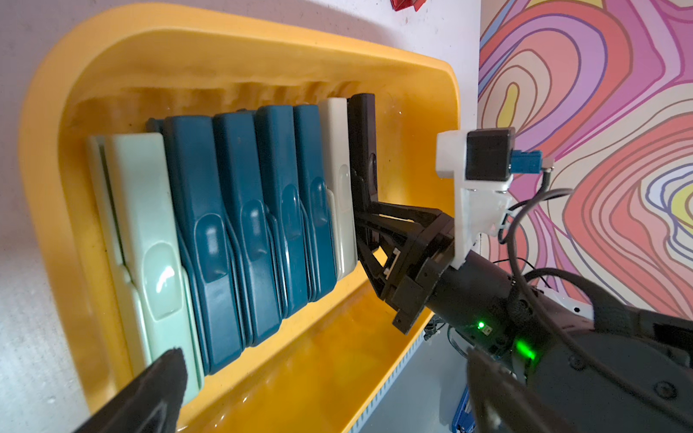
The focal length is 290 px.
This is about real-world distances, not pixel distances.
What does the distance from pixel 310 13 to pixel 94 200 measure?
20.1cm

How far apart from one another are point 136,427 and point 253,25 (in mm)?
133

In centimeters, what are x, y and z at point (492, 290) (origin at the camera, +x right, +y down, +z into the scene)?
(10.3, 4.9, 21.8)

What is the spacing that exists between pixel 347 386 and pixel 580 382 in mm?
153

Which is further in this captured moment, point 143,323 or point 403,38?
point 403,38

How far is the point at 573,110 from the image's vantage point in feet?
1.918

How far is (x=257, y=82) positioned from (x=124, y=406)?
17.1 cm

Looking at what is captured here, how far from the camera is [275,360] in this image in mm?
242

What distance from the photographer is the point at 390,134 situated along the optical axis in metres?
0.343

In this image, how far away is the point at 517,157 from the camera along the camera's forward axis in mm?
200

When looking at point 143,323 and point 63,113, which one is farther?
point 143,323

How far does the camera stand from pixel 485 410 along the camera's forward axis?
0.296ft

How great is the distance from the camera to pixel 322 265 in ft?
0.732

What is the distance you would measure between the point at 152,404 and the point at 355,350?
0.214 metres

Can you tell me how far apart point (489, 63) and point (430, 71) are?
478 mm

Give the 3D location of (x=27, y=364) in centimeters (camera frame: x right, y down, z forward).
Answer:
(-14.6, 6.3, 12.2)

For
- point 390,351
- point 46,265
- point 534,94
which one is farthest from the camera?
point 534,94

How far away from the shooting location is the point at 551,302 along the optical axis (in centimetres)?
21.2

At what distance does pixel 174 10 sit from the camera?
9.0 centimetres

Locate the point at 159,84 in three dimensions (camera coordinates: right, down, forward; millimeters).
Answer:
(-97, -64, 139)

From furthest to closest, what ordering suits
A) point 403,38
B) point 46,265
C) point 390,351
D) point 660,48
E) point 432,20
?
point 660,48 → point 432,20 → point 403,38 → point 390,351 → point 46,265

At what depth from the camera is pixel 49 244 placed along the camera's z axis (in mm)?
74

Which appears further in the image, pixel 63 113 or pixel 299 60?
pixel 299 60
